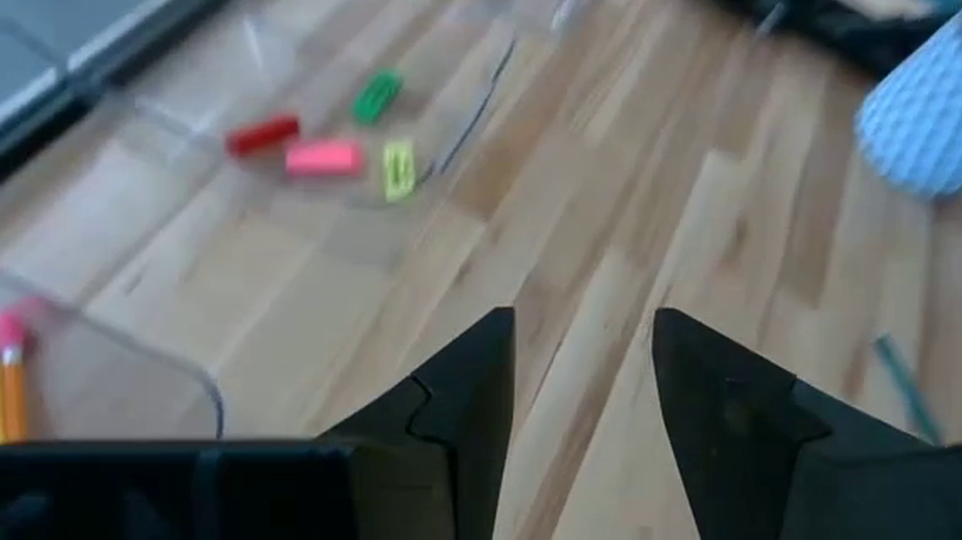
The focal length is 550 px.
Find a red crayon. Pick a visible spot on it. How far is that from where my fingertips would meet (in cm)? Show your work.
Where the fingertips would meet: pixel (594, 336), depth: about 11.0 cm
Red crayon: pixel (260, 135), depth: about 38.2 cm
Ahead = object depth - fingertip depth = 38.2 - 11.0 = 27.2 cm
Right of the fingertips: about -20.9 cm
Down from the fingertips: about -9.3 cm
Distance = sqrt(ahead^2 + right^2 + down^2) = sqrt(27.2^2 + (-20.9)^2 + (-9.3)^2) = 35.5 cm
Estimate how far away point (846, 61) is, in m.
0.585
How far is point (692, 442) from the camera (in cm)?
8.6
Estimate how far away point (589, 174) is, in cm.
45.0
